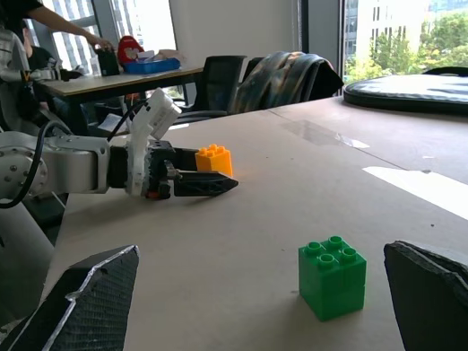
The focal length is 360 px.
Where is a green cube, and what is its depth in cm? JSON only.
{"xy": [333, 276], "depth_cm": 21.4}
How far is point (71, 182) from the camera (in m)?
0.38
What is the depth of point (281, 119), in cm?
70.6
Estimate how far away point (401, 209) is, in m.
0.33
